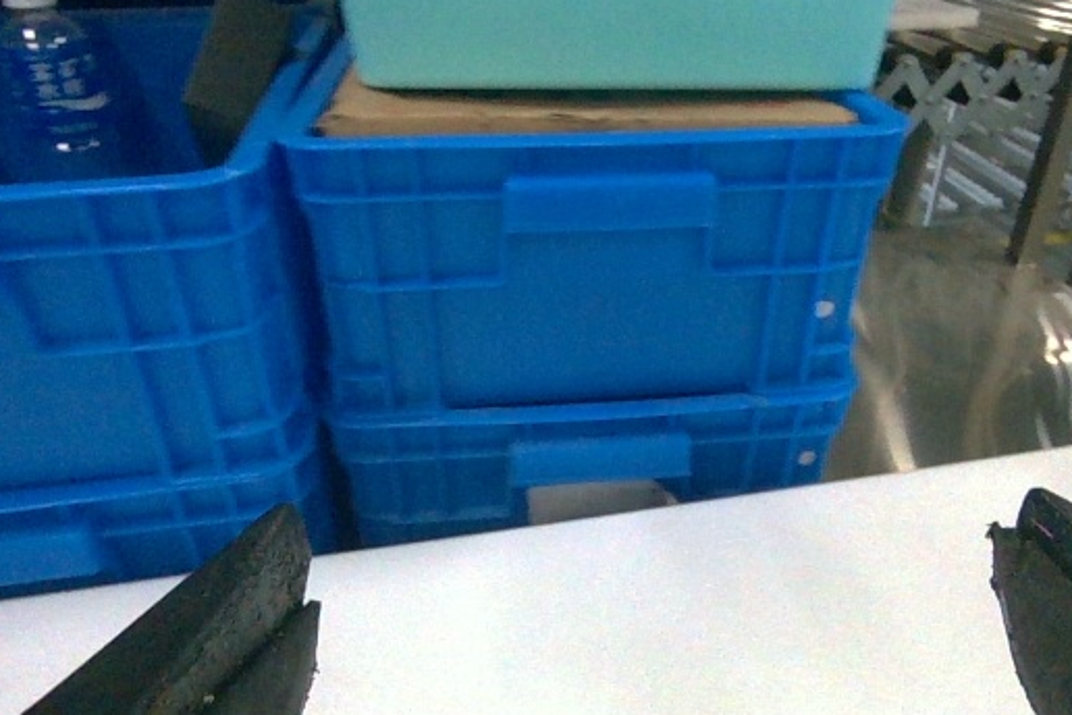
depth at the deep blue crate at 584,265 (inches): 17
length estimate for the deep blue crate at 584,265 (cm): 29
